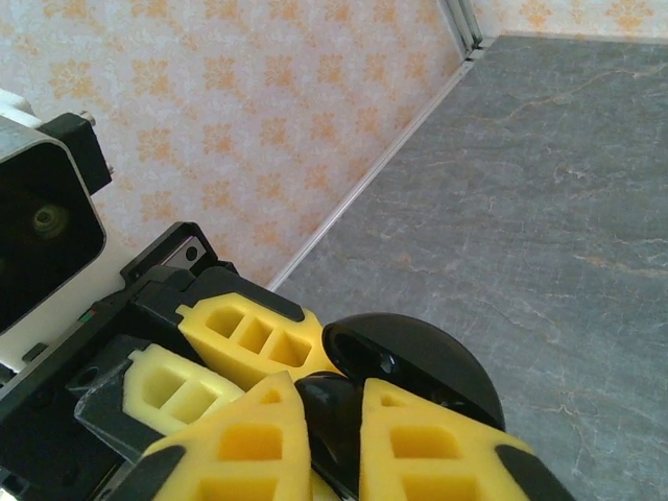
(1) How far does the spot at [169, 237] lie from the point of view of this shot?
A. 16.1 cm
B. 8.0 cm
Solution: A
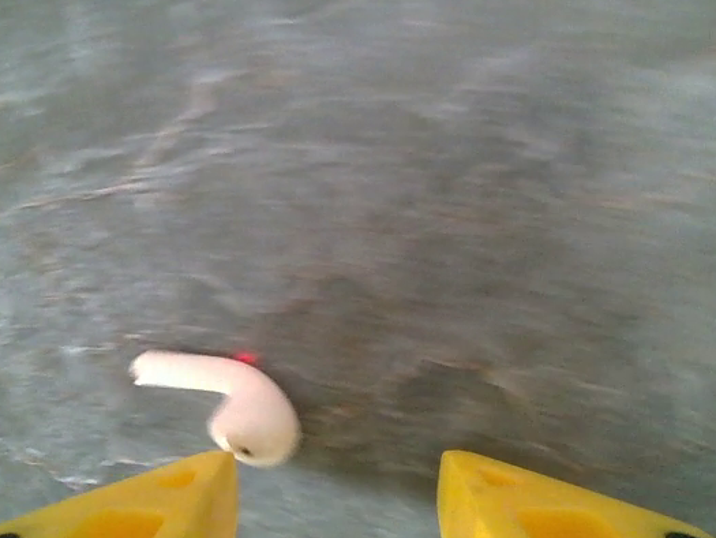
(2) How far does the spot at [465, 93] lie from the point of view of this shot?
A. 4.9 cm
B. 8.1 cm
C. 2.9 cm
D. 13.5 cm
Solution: B
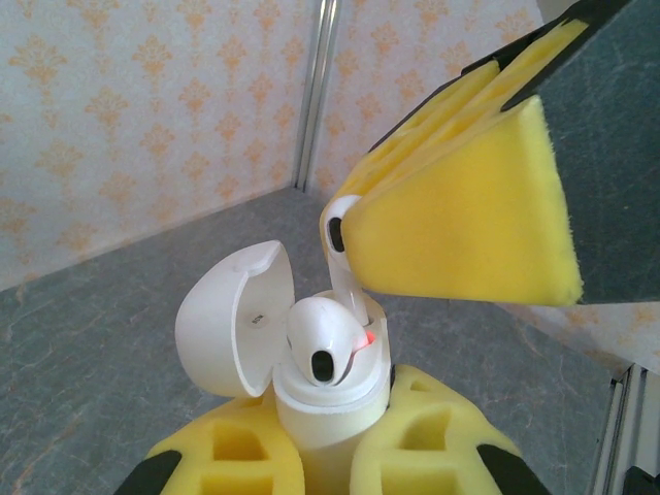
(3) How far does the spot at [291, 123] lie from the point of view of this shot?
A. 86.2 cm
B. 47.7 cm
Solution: A
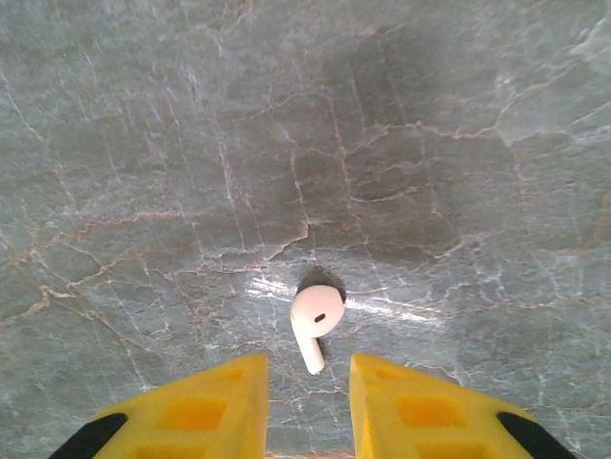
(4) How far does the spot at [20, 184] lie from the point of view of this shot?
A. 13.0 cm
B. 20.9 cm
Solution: A
